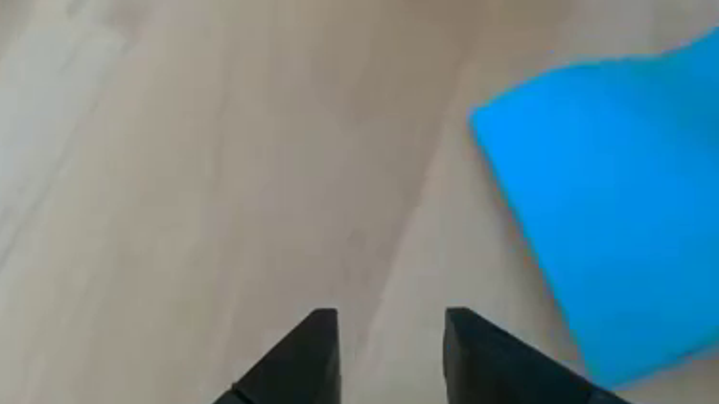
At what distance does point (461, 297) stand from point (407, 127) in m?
0.047

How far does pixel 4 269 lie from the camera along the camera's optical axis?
0.150 m

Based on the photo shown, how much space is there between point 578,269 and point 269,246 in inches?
2.75

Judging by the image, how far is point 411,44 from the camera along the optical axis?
17.4cm

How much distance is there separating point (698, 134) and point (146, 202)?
0.134 m

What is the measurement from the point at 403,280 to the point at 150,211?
0.066 meters

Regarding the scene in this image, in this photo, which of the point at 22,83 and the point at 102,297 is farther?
the point at 22,83

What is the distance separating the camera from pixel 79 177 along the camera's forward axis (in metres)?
0.161

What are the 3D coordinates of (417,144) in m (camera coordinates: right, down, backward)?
(0.014, -0.015, -0.160)

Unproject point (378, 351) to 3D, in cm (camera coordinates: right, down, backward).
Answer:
(0.4, 3.3, -13.7)

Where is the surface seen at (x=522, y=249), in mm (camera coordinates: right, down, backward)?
(38, 11, -146)

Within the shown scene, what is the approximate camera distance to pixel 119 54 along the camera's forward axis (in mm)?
179

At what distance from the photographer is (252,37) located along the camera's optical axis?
17.9 centimetres

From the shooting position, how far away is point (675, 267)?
0.129 metres

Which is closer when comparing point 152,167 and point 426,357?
point 426,357

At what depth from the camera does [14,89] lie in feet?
0.575

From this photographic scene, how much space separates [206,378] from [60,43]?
0.113 meters

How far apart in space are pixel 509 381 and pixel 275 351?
0.031 meters

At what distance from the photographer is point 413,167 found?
0.157 m

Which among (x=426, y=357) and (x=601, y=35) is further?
(x=601, y=35)

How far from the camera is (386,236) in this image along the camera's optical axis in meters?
0.149
